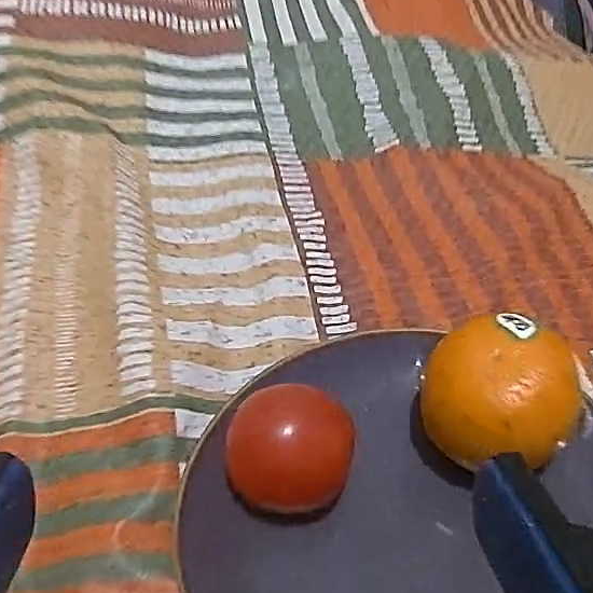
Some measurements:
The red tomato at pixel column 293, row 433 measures 4.6cm across.
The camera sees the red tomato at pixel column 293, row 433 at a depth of 23.2cm.
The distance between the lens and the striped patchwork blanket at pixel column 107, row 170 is 36.4cm.
